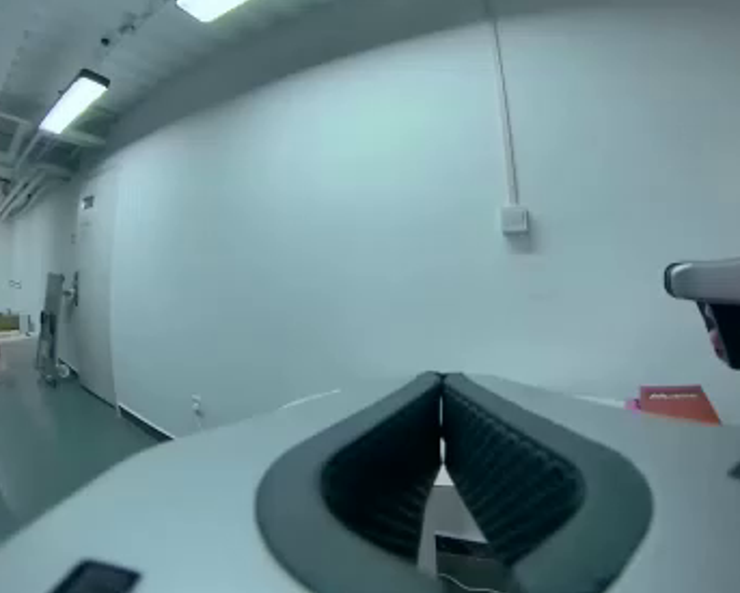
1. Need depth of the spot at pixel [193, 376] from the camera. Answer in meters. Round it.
1.9
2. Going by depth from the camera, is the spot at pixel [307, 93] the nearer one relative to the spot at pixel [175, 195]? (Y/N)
Y
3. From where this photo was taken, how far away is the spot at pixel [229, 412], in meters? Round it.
1.8
